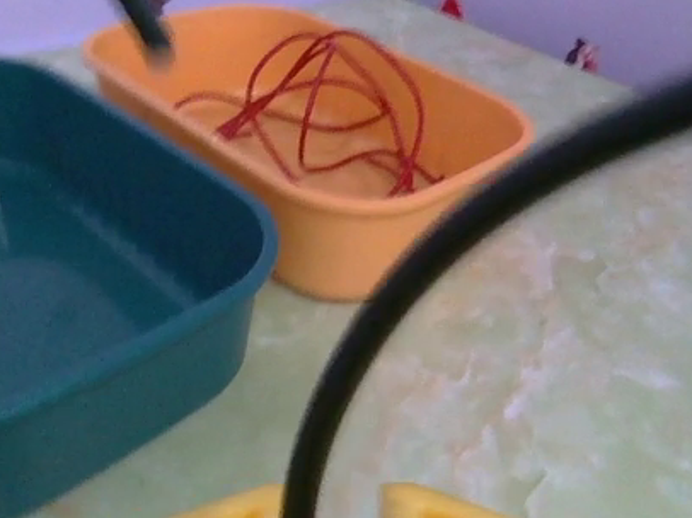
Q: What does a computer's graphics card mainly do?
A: It mainly processes and renders the images shown on the screen.
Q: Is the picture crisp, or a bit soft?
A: The picture is rather soft and grainy, with blur on the nearest dark shapes.
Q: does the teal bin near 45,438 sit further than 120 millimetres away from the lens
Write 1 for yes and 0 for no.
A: 1
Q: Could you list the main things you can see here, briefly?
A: Two bins, red cord, black cable, yellow gripper tips, marbled surface
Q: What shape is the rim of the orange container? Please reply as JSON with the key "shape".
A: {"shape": "rounded rectangle"}
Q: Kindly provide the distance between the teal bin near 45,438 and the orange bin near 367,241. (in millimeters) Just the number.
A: 151
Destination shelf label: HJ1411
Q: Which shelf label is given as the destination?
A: The destination shelf label is HJ1411.
